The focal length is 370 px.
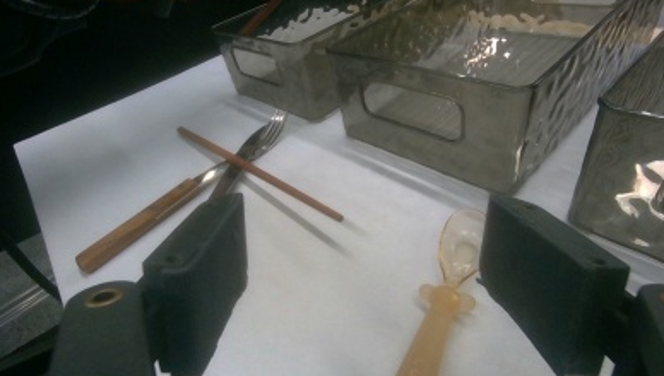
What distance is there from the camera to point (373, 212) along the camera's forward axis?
24.8 cm

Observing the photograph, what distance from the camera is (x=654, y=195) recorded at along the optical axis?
6.53 inches

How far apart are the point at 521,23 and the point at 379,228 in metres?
0.328

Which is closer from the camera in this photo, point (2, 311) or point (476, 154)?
point (476, 154)

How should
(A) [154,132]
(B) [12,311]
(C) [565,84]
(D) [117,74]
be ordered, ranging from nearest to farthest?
(C) [565,84] < (A) [154,132] < (D) [117,74] < (B) [12,311]

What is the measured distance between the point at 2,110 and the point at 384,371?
128.0 cm

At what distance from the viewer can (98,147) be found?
0.394 meters

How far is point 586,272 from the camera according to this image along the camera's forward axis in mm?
66

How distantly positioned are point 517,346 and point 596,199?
85mm

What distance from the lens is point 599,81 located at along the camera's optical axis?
27.1cm

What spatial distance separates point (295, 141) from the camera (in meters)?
0.335

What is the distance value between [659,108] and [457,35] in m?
0.194

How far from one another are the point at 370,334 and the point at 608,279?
135mm

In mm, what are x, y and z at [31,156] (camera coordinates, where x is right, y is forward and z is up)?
(-333, 408, 35)

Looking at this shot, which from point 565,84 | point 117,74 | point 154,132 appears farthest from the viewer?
point 117,74

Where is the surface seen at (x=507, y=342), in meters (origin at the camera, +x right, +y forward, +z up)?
(0.080, 0.169, -0.071)

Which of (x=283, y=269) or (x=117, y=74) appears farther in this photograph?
(x=117, y=74)

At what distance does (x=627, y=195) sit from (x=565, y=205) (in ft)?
0.156

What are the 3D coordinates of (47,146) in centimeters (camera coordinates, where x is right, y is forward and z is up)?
(-32.5, 42.0, 4.8)

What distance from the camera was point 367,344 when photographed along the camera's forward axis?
0.181m

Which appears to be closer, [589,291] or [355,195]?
[589,291]

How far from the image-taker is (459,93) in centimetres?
21.3

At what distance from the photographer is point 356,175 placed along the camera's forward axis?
28.2 centimetres
